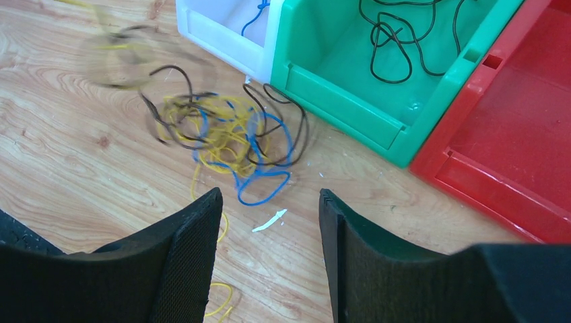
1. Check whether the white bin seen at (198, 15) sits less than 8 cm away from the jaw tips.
No.
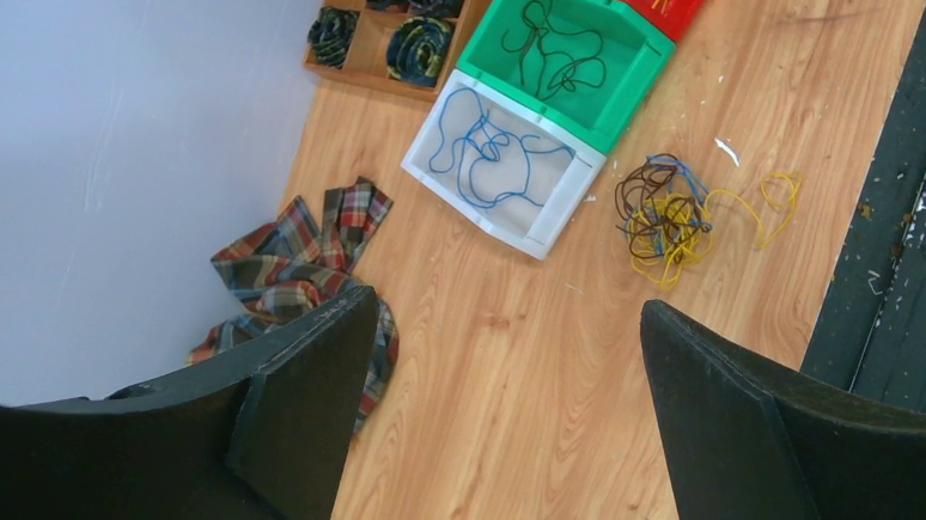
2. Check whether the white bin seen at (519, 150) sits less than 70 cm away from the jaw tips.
Yes.
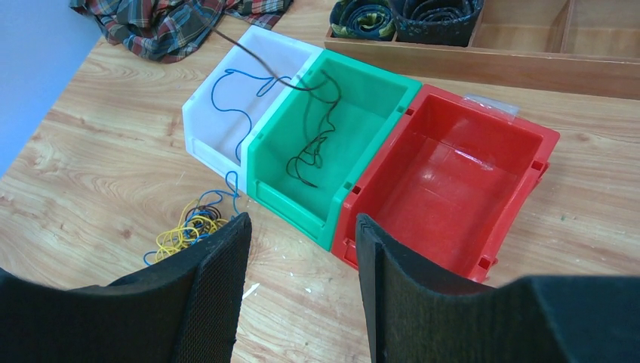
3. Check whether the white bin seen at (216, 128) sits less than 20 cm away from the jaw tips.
No.
